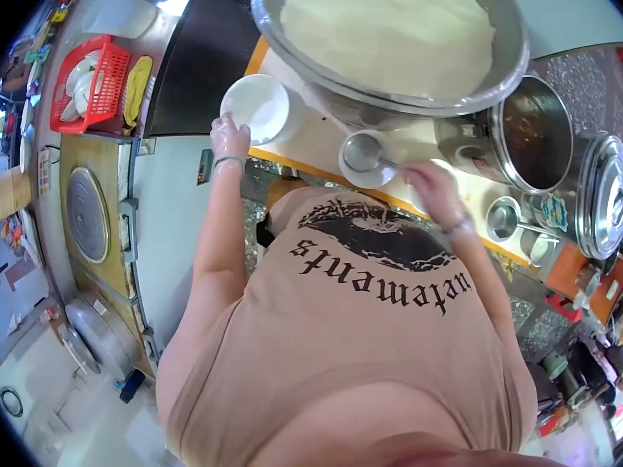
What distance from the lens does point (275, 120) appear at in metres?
0.507

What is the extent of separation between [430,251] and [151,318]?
4.012ft

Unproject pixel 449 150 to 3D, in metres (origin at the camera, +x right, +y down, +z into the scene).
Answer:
(0.425, -0.264, 0.626)

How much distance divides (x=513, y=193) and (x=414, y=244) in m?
0.738

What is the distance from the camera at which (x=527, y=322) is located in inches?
57.04

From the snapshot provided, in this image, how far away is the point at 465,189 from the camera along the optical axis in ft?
2.268

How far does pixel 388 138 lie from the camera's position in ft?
2.101

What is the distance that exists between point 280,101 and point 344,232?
406mm

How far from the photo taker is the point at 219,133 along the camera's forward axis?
41.0 cm

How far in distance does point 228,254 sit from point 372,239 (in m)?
0.230

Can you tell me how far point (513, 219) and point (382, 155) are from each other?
591 millimetres

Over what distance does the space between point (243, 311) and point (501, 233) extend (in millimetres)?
948

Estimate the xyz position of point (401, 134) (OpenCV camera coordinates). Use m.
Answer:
(0.263, -0.296, 0.634)

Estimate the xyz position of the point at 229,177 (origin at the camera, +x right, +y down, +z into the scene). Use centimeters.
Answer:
(-14.3, -9.7, 38.9)

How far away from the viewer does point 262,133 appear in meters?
0.526

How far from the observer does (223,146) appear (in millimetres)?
407

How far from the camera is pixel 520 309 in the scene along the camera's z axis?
1.486 metres

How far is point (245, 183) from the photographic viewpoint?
141.9 centimetres
